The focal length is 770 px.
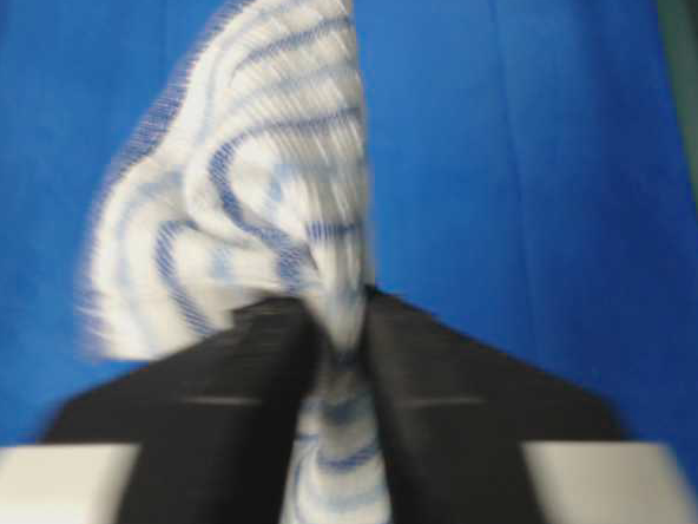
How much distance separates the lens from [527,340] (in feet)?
1.87

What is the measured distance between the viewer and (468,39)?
26.13 inches

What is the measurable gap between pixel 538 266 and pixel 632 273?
0.253 feet

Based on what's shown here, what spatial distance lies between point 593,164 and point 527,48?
4.75 inches

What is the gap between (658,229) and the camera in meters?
0.62

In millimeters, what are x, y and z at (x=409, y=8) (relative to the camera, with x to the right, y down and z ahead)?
(53, -220, 668)

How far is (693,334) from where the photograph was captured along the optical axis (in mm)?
587

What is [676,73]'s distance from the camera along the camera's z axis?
0.68 meters

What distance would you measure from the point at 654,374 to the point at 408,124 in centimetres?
27.1

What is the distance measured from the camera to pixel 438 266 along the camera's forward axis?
580 millimetres

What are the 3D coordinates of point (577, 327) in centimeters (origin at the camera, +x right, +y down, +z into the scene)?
(17.2, 4.9, 57.8)

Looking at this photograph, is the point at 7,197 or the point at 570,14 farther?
the point at 570,14

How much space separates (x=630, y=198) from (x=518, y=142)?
4.02 inches

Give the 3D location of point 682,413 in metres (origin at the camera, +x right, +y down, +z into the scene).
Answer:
(0.245, 0.112, 0.562)

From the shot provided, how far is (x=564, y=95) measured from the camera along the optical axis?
2.151ft

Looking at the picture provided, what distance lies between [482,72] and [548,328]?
228mm

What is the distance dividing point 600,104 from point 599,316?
194mm

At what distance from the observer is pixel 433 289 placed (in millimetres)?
572

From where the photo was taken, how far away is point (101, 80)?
0.60 meters
